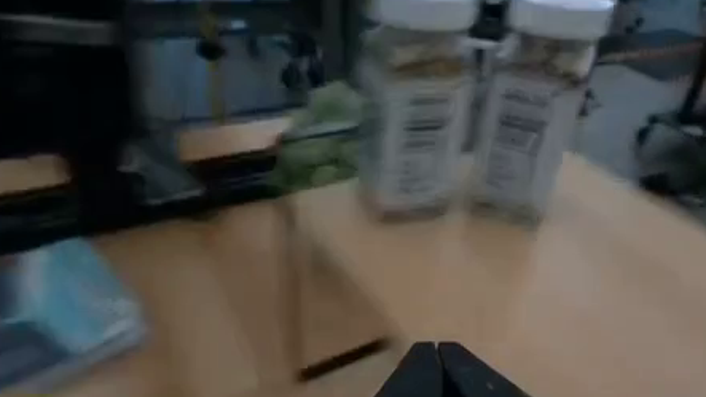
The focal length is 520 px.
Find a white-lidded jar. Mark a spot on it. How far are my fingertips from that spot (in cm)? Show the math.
Where the fingertips would meet: at (440, 363), depth: about 10.9 cm
White-lidded jar: at (560, 15), depth: about 23.0 cm
Forward = object depth - fingertip depth = 23.0 - 10.9 = 12.1 cm
Right of the fingertips: about 6.5 cm
Down from the fingertips: about -13.4 cm
Total distance = sqrt(forward^2 + right^2 + down^2) = sqrt(12.1^2 + 6.5^2 + (-13.4)^2) = 19.2 cm
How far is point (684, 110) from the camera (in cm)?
249.5
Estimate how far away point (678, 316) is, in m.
0.225
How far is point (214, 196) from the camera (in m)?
0.513
